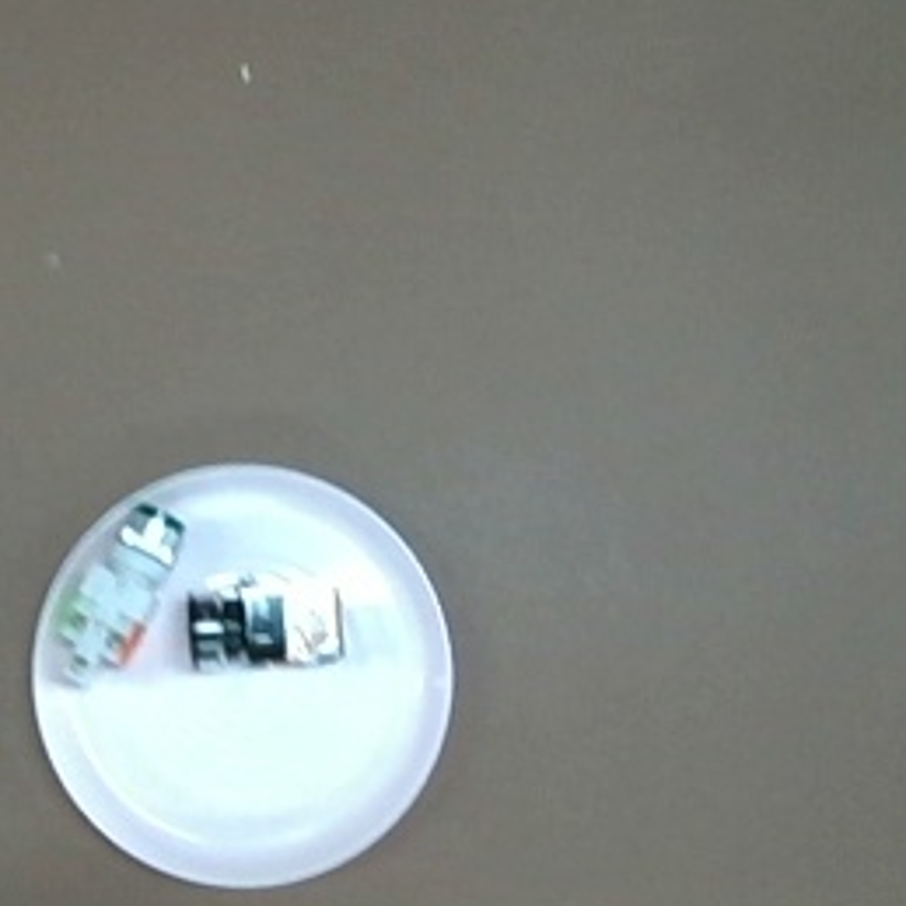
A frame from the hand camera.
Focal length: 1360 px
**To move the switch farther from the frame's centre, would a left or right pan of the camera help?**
Right

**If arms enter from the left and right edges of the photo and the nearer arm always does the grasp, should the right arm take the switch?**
No

